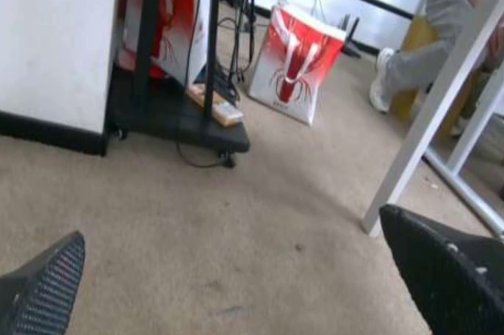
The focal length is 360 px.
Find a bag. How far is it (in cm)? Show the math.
Location: (301, 47)
Edges: (260, 49), (325, 75)
Size in the image = √((325 - 260)² + (75 - 49)²) = 70 px
Real size ≈ 26.0 cm
Depth = focal length · real size / size in the image = 360 · 26.0 / 70 = 133.7 cm
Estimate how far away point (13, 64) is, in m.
0.766
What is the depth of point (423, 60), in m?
1.704
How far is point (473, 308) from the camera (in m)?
0.077
